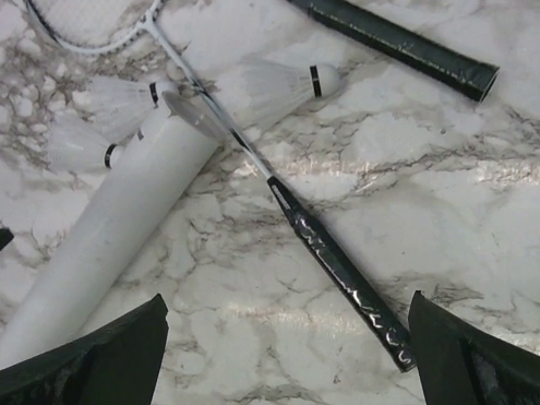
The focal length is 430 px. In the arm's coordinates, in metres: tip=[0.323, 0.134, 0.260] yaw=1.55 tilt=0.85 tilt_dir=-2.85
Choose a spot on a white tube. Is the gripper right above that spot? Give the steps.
White tube: pixel (162, 159)
Where the gripper would land: (389, 250)
Offset right in the image ≈ -0.188 m
Offset up in the image ≈ 0.082 m
Image right, in the arm's axes = (cos(yaw), sin(yaw)) = (cos(1.55), sin(1.55)) = (0.021, 1.000)
Image up, in the arm's axes = (-sin(yaw), cos(yaw)) = (-1.000, 0.021)
Move = offset right × image right + offset up × image up = -0.188 × (0.021, 1.000) + 0.082 × (-1.000, 0.021) = (-0.086, -0.186) m
New position = tip + move = (0.323, 0.134) + (-0.086, -0.186) = (0.237, -0.052) m
Length of the move = √((-0.086)² + (-0.186)²) = 0.205 m
Lined up (within 0.02 m)? 0.205 ≥ 0.02, so no
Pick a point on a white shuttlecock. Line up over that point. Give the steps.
White shuttlecock: pixel (76, 149)
Where the gripper would land: (389, 250)
Offset right in the image ≈ -0.339 m
Offset up in the image ≈ 0.108 m
Image right, in the arm's axes = (cos(yaw), sin(yaw)) = (cos(1.55), sin(1.55)) = (0.021, 1.000)
Image up, in the arm's axes = (-sin(yaw), cos(yaw)) = (-1.000, 0.021)
Move = offset right × image right + offset up × image up = -0.339 × (0.021, 1.000) + 0.108 × (-1.000, 0.021) = (-0.115, -0.337) m
New position = tip + move = (0.323, 0.134) + (-0.115, -0.337) = (0.208, -0.203) m
Length of the move = √((-0.115)² + (-0.337)²) = 0.356 m
Lined up before moving (within 0.02 m)? 0.356 ≥ 0.02, so no
